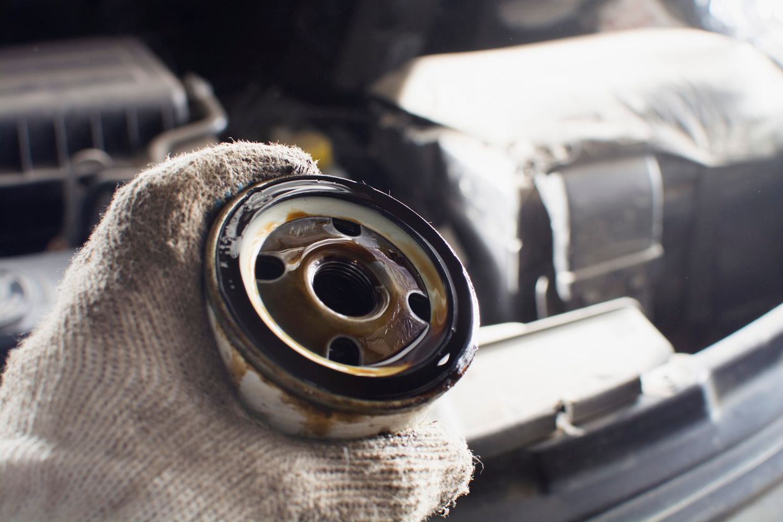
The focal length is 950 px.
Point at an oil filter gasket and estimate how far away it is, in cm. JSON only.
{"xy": [336, 308], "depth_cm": 24.6}
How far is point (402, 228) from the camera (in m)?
0.26
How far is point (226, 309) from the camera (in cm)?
21.9
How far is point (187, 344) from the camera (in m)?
0.23
